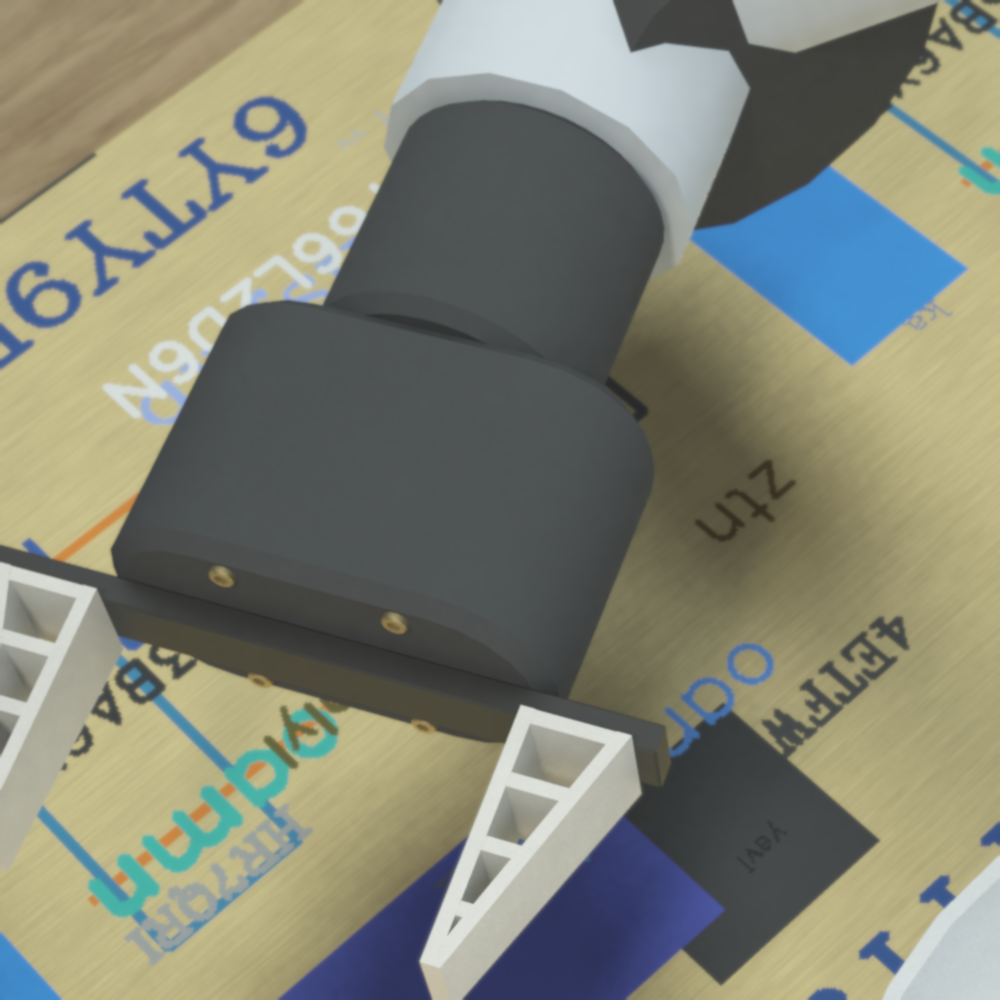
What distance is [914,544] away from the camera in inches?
26.36

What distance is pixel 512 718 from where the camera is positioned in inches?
20.67

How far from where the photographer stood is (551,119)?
0.570 metres

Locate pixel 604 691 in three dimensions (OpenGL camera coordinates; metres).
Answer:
(0.023, -0.043, -0.656)

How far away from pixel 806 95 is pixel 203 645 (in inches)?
7.05

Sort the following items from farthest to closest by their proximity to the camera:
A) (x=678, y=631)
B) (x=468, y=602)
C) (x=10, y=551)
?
(x=678, y=631), (x=10, y=551), (x=468, y=602)

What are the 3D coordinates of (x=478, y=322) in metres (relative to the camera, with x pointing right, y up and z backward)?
(-0.004, 0.033, -0.548)

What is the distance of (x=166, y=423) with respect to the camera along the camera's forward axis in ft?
2.320

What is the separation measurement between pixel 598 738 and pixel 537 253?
0.099 metres

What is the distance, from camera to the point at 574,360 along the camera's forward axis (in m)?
0.558

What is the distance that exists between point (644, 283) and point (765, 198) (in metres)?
0.065

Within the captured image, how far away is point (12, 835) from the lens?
534 mm

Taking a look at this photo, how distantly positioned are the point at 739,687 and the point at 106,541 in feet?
0.504

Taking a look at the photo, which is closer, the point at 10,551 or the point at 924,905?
the point at 10,551

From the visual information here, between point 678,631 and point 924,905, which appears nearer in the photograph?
point 924,905

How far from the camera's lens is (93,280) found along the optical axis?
28.87 inches

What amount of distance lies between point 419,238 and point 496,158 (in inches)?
0.90

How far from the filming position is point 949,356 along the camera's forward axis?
697 millimetres

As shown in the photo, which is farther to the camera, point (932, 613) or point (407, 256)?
point (932, 613)

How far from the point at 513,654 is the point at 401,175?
0.108 metres

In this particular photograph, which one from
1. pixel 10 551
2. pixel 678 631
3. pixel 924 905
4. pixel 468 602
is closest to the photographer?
pixel 468 602

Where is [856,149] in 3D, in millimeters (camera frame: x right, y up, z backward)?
(89, 88, -734)

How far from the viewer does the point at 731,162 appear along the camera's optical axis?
24.48 inches
